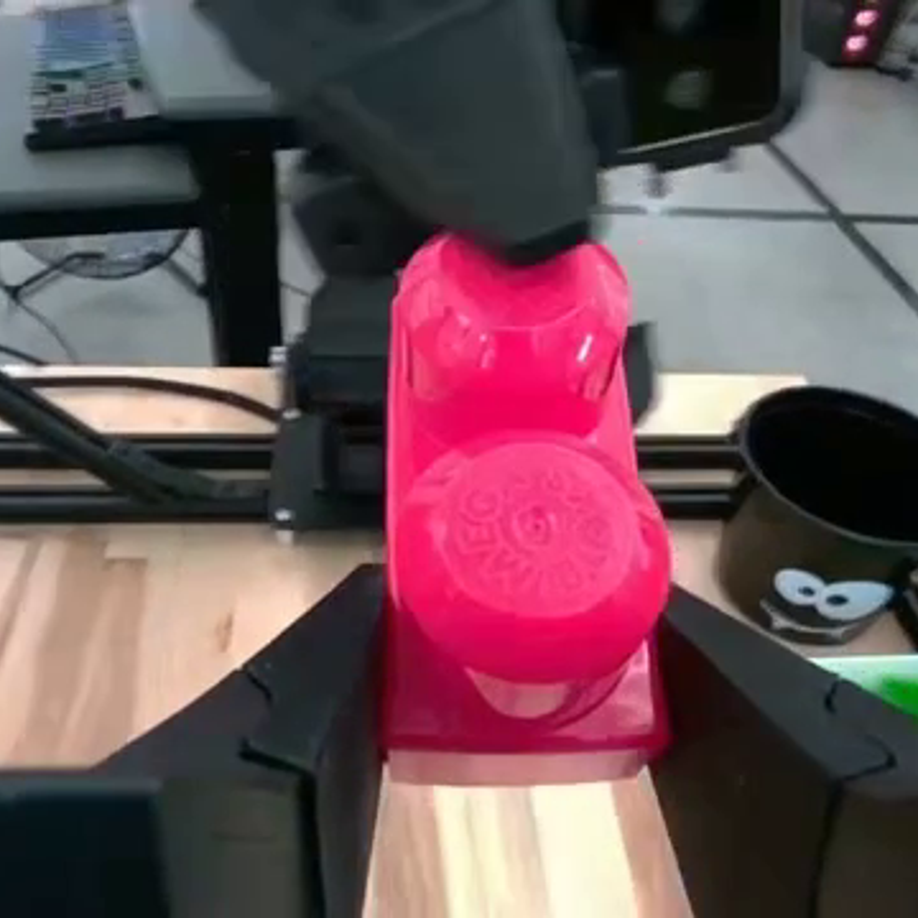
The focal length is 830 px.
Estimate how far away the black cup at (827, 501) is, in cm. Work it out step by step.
Physical span ≈ 16.9 cm
Endpoints: (731, 598), (913, 416)
Span in pixels = √((913 − 731)² + (598 − 416)²) = 257 px
Depth = focal length × physical span ÷ span in pixels = 830 × 16.9 ÷ 257 = 54.6 cm
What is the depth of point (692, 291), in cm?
253.9
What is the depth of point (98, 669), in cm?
49.5
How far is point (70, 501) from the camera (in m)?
0.577
